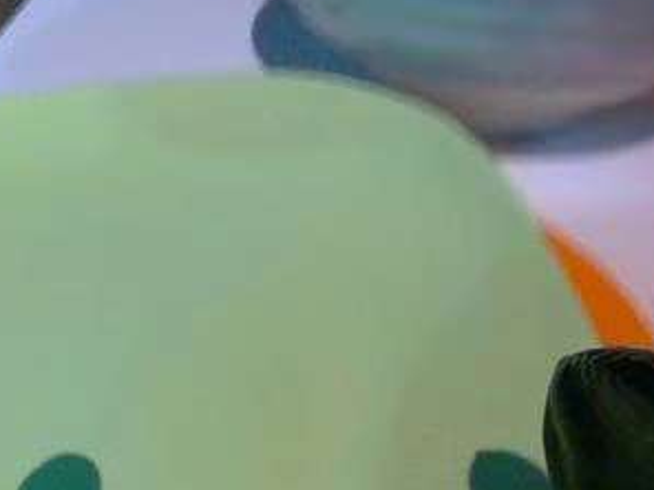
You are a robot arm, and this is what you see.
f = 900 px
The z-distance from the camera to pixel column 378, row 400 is 16.3 cm.
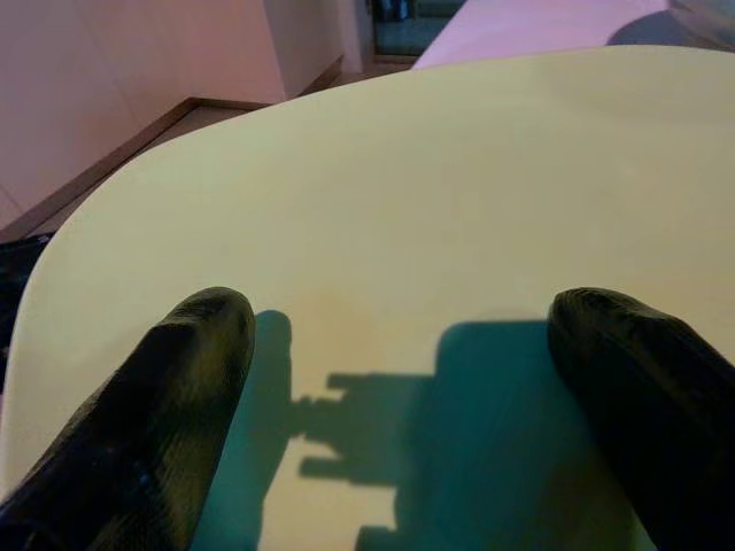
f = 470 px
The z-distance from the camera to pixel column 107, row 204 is 14.4 cm.
